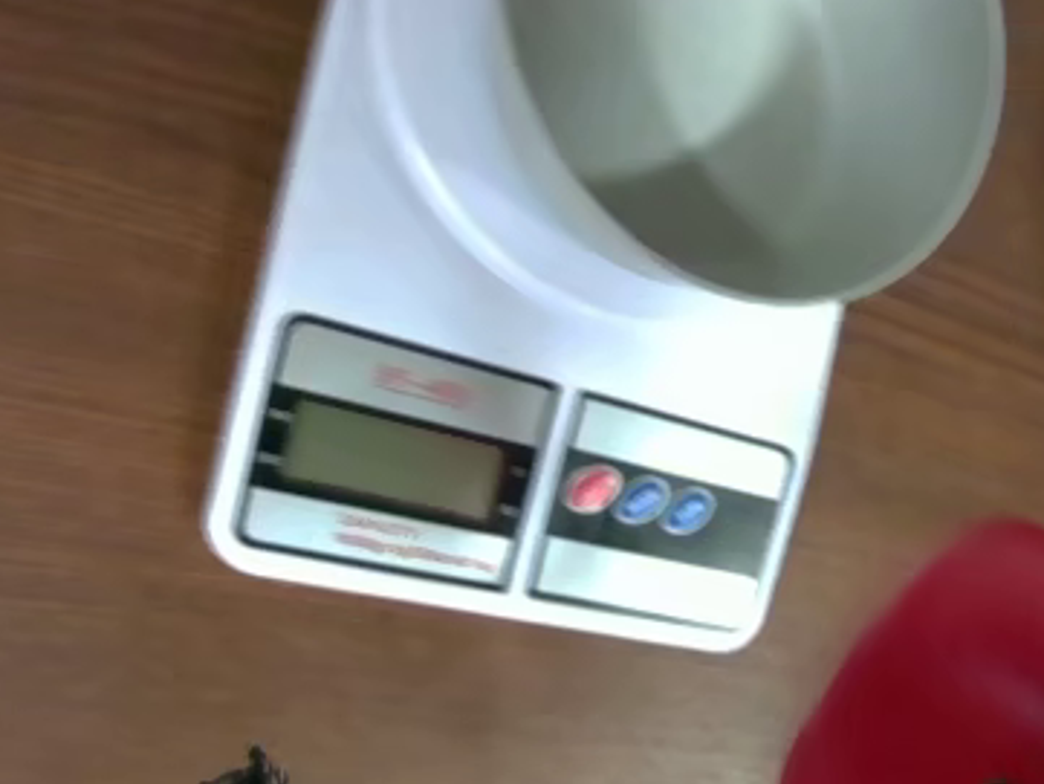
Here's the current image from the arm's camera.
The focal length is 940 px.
The estimated length of the display at pixel [377, 455] is 2.0 inches.
To fit around the display at pixel [377, 455], the fingers should spread 0.7 inches.
From the lens, the display at pixel [377, 455] is about 9.0 inches away.
The scale at pixel [524, 418] sits 9.5 inches from the camera.
